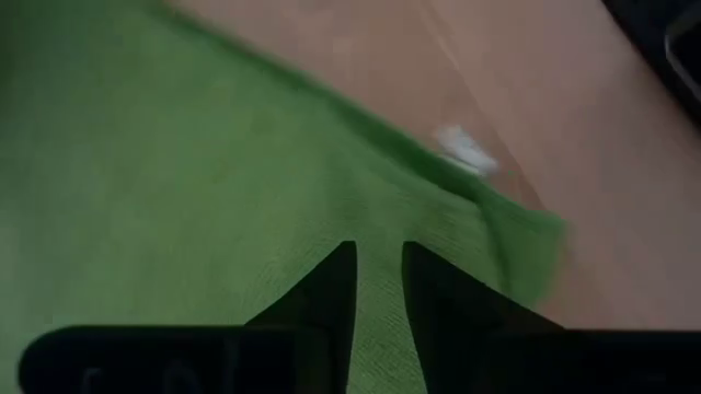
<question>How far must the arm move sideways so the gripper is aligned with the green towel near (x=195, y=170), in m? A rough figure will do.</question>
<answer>0.07 metres to the left</answer>
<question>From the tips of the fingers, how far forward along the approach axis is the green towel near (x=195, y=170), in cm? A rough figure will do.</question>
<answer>4 centimetres</answer>
